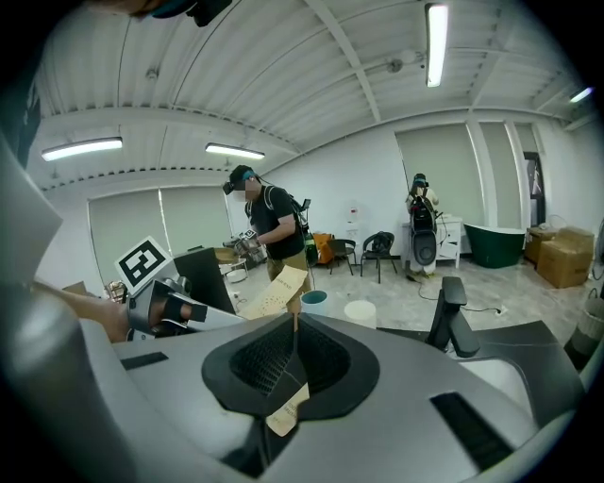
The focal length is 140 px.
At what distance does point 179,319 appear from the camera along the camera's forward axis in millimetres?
123

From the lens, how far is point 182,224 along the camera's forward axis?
2970 millimetres

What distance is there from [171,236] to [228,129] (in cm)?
275.9

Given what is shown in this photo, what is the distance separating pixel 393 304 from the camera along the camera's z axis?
4.629ft

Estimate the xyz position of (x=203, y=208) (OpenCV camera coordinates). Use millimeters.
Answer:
(-2578, -911, 3355)

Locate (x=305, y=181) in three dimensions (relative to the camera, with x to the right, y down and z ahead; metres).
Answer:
(0.138, -1.482, 3.341)

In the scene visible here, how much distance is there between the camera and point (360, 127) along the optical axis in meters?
2.217

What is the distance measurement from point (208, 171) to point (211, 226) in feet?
5.010

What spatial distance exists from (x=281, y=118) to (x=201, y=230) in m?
3.216

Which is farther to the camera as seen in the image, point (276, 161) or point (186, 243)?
point (276, 161)

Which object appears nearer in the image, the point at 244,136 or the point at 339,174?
the point at 244,136

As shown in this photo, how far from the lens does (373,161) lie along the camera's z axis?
2.423 meters

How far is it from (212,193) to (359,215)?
3.803 meters

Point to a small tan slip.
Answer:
(284,408)

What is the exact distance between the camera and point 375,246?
87.42 inches

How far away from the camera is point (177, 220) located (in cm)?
287.2

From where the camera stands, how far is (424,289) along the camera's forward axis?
1454mm

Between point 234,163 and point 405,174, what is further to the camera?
point 234,163
